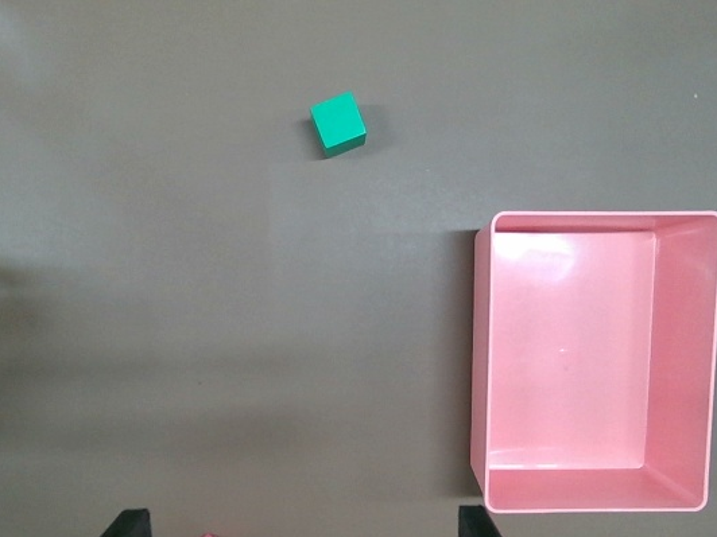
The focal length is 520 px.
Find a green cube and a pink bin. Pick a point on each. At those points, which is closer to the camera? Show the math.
Green cube: at (338, 121), depth ≈ 56.7 cm
Pink bin: at (593, 370), depth ≈ 64.6 cm
Comparison: 56.7 < 64.6
Closer to the camera: green cube
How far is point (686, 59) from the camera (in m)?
0.604
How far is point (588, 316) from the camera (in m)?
0.639
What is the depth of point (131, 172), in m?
0.622
